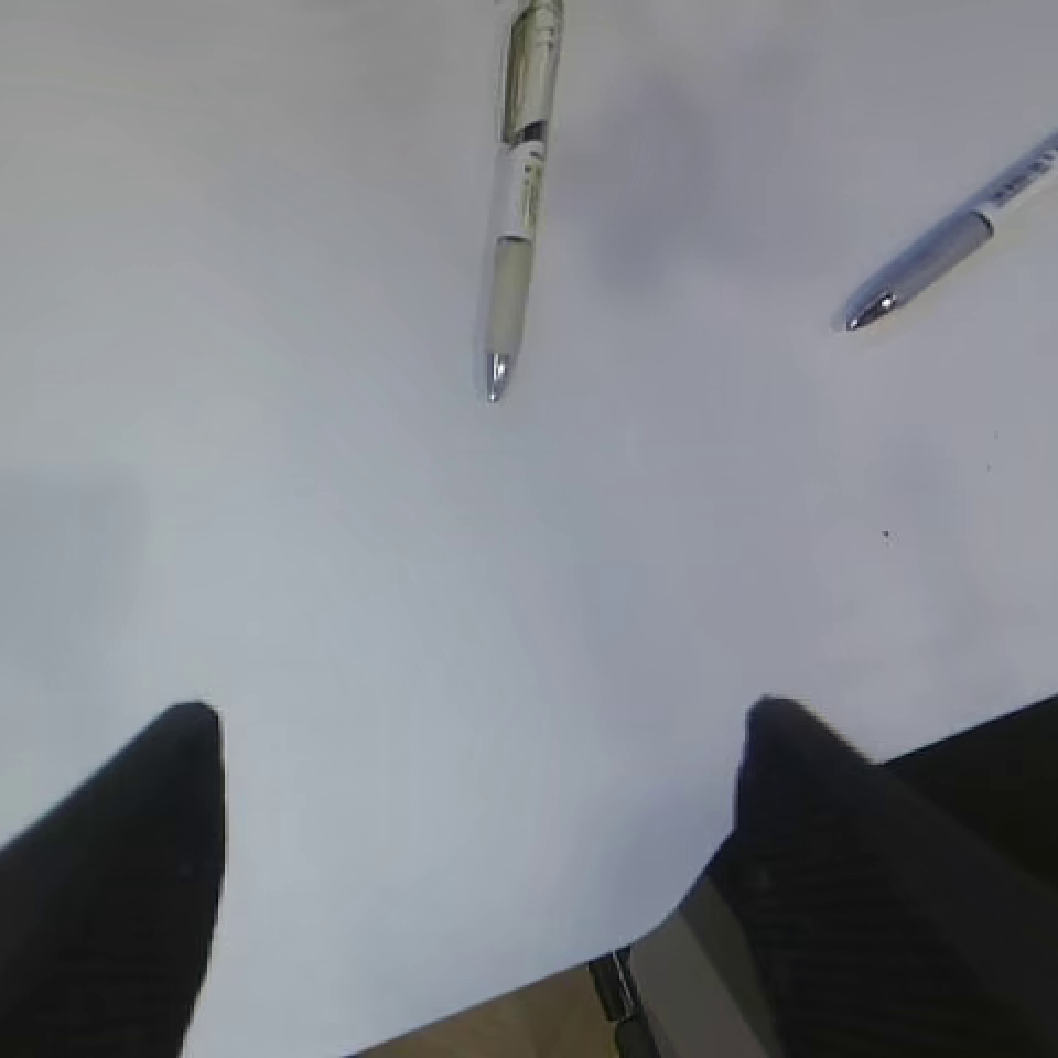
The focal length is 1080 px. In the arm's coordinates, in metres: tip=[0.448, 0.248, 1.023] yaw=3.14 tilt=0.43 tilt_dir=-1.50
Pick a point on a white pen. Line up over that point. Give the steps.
White pen: at (534, 45)
Going straight down, the gripper lands at: (492, 633)
Offset right in the image ≈ 0.013 m
Offset up in the image ≈ 0.197 m
Image right, in the arm's axes = (cos(yaw), sin(yaw)) = (cos(3.14), sin(3.14)) = (-1.000, 0.002)
Image up, in the arm's axes = (-sin(yaw), cos(yaw)) = (-0.002, -1.000)
Move = offset right * image right + offset up * image up = 0.013 * (-1.000, 0.002) + 0.197 * (-0.002, -1.000) = (-0.013, -0.197) m
Goal = tip + move = (0.448, 0.248) + (-0.013, -0.197) = (0.435, 0.051) m
Length of the move = sqrt((-0.013)^2 + (-0.197)^2) = 0.197 m
Already lined up (within 0.02 m)? 0.197 >= 0.02, so no
